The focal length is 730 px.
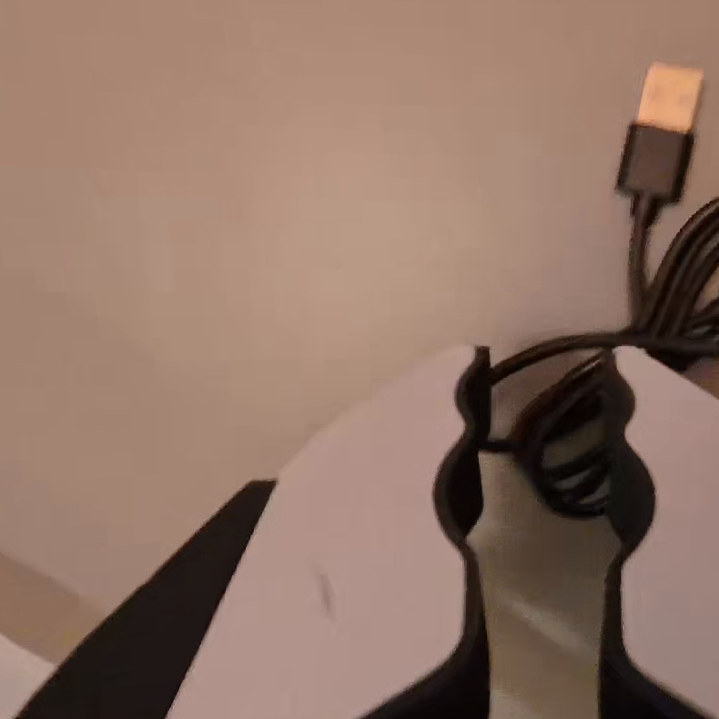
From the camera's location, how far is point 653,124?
0.514 feet

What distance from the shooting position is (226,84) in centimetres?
18.6

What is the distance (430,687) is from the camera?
67mm

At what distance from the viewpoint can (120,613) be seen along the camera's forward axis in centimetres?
8.3

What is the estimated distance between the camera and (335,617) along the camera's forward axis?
0.076 meters

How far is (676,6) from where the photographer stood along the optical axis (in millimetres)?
155
